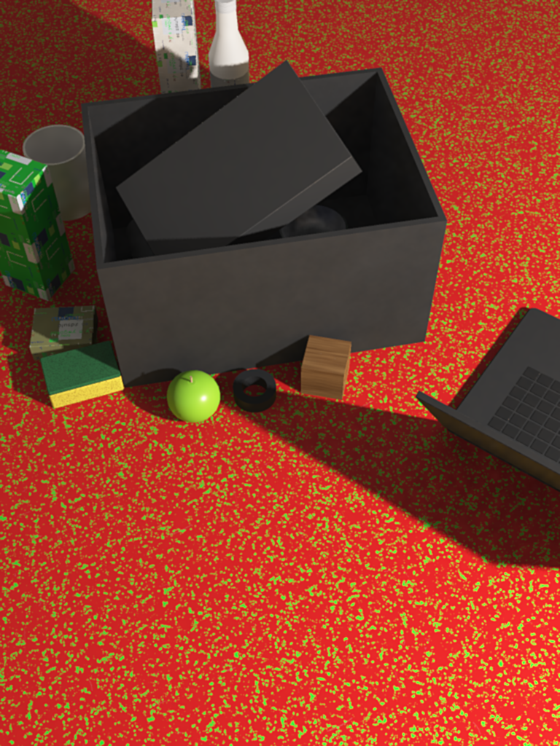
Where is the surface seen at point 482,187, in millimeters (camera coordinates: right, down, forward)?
(310, -284, 1425)

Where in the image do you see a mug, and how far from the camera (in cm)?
(65, 173), 131.9 cm

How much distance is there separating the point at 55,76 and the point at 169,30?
17.06 inches

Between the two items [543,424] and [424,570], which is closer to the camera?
[424,570]

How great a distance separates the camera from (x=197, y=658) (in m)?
0.98

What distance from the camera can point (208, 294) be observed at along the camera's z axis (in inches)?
42.90

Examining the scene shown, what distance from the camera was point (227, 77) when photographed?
1.40m

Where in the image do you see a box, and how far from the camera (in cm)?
(240, 170), 109.9 cm

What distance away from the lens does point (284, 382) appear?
1202 mm

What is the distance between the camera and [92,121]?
1218 millimetres

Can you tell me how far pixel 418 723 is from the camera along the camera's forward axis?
3.088 feet

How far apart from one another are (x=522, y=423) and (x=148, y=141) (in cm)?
61.7

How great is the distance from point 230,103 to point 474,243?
0.44m

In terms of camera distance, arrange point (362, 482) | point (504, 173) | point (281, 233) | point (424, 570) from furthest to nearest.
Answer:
point (504, 173) → point (281, 233) → point (362, 482) → point (424, 570)

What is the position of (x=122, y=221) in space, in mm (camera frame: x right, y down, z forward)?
(-231, -221, 1363)

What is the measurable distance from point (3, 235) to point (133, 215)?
199 millimetres

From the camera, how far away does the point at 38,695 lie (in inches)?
37.83

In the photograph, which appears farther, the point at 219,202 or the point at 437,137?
the point at 437,137

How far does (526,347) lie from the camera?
1.22m
